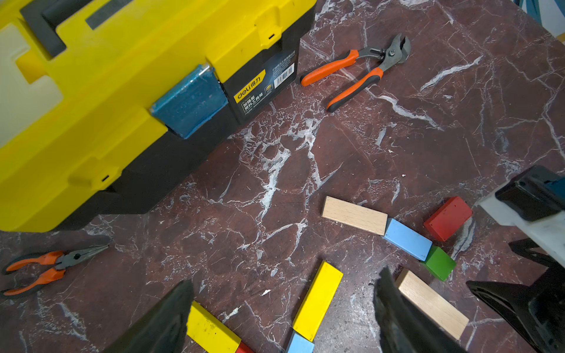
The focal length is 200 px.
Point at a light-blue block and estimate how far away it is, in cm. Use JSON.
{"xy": [401, 236], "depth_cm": 27.8}
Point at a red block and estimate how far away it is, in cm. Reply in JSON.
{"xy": [446, 221], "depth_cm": 28.0}
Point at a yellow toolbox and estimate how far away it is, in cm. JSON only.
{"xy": [112, 120], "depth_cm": 16.1}
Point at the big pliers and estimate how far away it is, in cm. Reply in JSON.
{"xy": [393, 55], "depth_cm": 33.7}
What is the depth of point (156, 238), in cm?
30.4
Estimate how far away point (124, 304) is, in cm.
28.7
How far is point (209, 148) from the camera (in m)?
0.305
